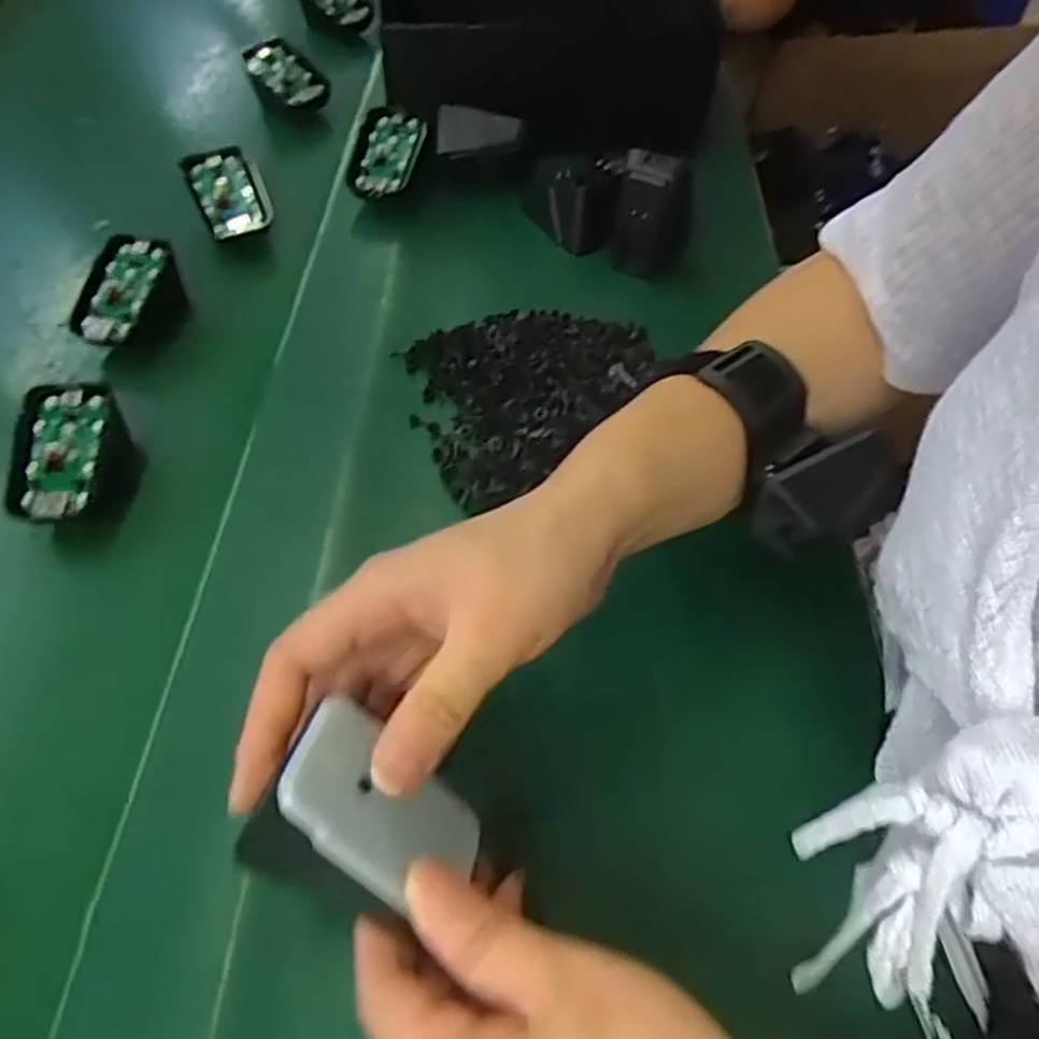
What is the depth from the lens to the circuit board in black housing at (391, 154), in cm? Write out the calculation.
Edge pixels: (401, 111), (370, 200)
Physical span across the line of sight ≈ 6.4 cm
Span in the image = sqrt((401 - 370)^2 + (200 - 111)^2) = 94 px
Focal length ≈ 780 px
Depth = focal length * physical span / span in the image = 780 * 6.4 / 94 = 53.1 cm
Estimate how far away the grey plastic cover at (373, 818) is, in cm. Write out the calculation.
Edge pixels: (307, 725), (469, 878)
Physical span across the line of sight ≈ 6.6 cm
Span in the image = sqrt((469 - 307)^2 + (878 - 725)^2) = 223 px
Depth = focal length * physical span / span in the image = 780 * 6.6 / 223 = 23.1 cm
